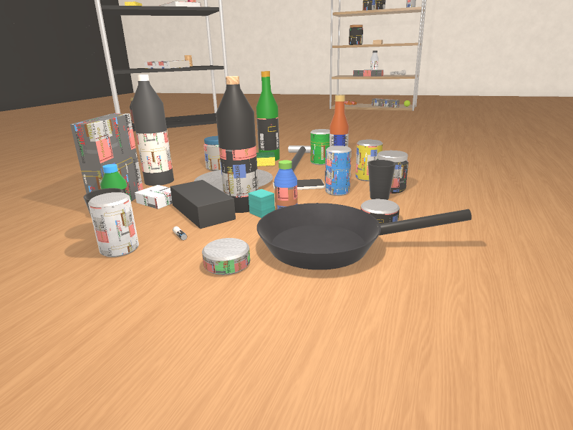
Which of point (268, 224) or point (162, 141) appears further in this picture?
point (162, 141)

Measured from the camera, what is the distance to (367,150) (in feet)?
3.680

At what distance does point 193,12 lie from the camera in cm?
207.8

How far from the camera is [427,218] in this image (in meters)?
0.744

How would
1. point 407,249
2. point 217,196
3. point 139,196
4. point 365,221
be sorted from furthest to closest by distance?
point 139,196 > point 217,196 > point 365,221 > point 407,249

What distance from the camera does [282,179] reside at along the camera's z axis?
2.874ft

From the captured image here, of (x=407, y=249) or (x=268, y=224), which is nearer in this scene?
(x=407, y=249)

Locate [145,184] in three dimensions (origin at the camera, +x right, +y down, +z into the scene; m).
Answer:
(-0.428, -0.092, 1.190)

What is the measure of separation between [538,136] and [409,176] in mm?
869

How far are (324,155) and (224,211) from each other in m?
0.540

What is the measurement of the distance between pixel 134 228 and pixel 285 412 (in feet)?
1.633

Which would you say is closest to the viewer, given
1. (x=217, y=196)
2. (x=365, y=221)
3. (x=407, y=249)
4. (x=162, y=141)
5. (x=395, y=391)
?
(x=395, y=391)

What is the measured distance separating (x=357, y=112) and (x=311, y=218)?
69.61 inches

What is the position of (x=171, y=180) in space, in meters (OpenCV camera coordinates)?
(-0.351, -0.106, 1.201)

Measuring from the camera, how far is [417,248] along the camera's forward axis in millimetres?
761

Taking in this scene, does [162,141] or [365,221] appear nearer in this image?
[365,221]

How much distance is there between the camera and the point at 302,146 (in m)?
1.495

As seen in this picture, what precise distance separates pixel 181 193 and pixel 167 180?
0.273m

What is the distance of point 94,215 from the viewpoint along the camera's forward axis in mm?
729

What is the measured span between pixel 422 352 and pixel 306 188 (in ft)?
2.177

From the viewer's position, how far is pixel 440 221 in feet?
2.426

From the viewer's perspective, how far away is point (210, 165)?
1297 millimetres

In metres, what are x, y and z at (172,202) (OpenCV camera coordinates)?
(-0.299, -0.033, 1.027)
